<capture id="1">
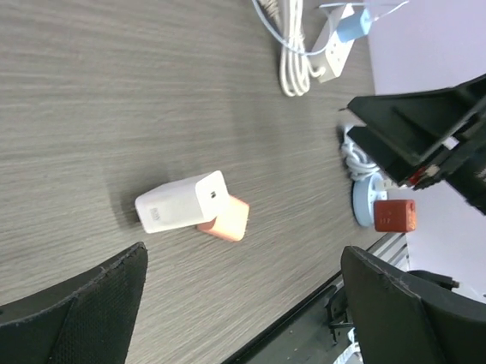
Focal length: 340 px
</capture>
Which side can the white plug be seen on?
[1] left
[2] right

[2] right

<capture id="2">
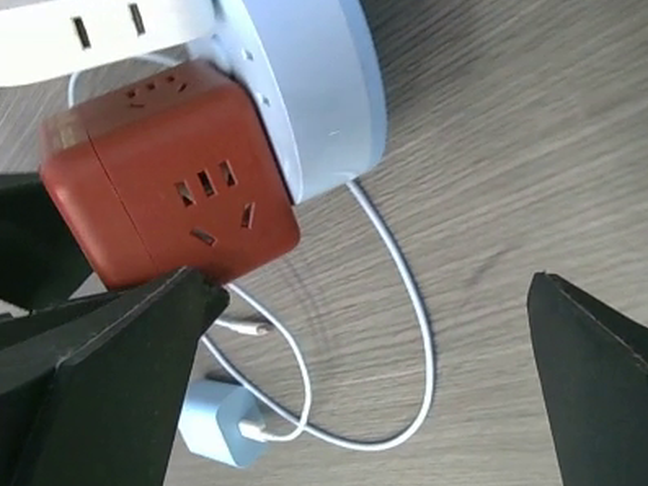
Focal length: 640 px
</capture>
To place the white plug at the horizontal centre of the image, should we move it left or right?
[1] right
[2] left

[1] right

